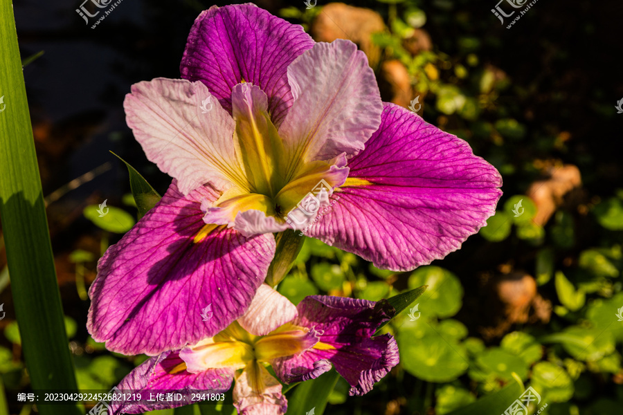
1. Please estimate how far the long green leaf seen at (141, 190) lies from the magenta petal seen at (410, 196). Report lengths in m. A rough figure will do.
0.09 m
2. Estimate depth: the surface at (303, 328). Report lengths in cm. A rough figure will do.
17 cm
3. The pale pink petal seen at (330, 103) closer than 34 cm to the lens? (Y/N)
Y
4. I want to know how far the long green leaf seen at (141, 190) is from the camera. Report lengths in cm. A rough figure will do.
18 cm
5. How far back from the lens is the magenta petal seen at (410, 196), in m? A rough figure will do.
0.16 m
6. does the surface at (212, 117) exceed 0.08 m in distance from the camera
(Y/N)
Y
